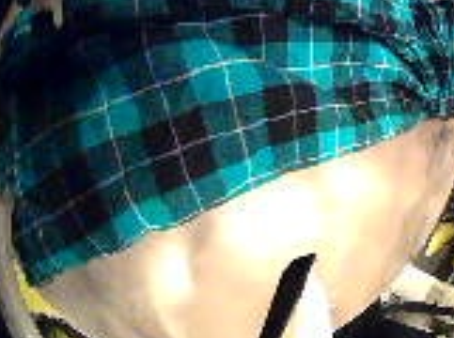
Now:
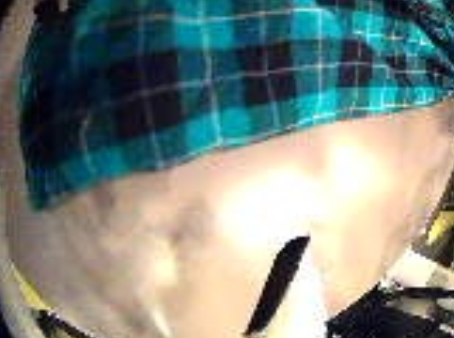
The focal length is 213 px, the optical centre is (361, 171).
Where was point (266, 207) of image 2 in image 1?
[275, 230]
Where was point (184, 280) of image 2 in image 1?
[198, 297]
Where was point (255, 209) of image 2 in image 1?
[264, 233]
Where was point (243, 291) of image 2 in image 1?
[252, 306]
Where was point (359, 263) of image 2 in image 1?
[359, 280]
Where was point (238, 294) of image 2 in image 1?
[246, 309]
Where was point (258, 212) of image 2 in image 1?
[267, 235]
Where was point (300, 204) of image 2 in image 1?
[305, 226]
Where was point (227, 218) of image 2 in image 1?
[239, 241]
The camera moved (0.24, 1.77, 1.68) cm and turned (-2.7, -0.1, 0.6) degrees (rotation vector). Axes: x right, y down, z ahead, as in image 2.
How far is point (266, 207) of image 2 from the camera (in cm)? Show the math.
In image 1: (275, 230)
Lens distortion: too large to triangulate
Estimated depth ~ 18.7 cm
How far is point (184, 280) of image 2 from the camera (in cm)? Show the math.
In image 1: (198, 297)
Lens distortion: too large to triangulate
Estimated depth ~ 13.7 cm
